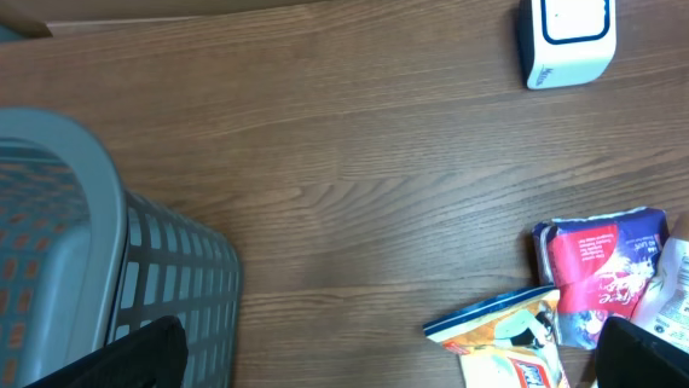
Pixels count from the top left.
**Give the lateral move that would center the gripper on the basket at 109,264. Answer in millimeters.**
It comes to 139 millimetres to the left.

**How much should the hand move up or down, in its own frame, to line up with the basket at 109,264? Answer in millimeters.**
The gripper should go 43 millimetres down.

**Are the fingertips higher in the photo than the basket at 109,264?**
No.

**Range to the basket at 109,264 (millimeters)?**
Looks like 197 millimetres.

